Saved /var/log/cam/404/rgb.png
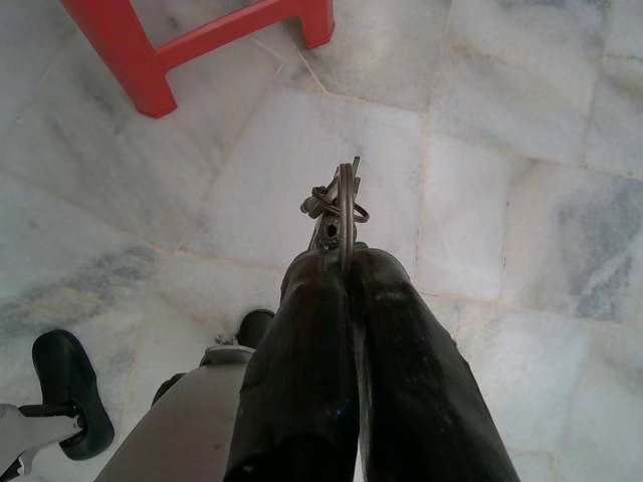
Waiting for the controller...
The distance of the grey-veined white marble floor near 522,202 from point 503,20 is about 319mm.
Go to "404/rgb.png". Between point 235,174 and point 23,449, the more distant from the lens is point 235,174.
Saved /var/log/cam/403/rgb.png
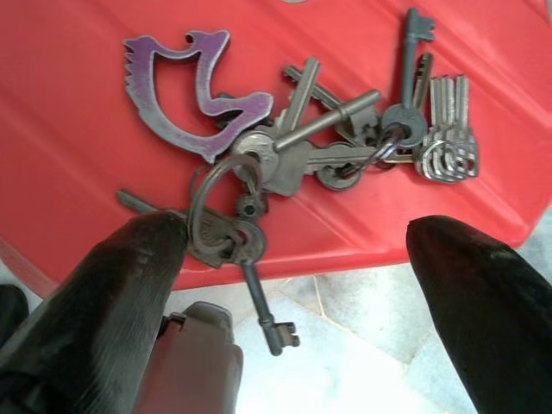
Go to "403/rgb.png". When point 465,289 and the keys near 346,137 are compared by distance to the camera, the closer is point 465,289.
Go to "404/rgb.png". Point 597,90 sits 705mm from the camera.
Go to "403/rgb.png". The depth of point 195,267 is 119mm.
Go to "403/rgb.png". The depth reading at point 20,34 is 123mm.
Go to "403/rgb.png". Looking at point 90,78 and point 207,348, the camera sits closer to point 90,78.
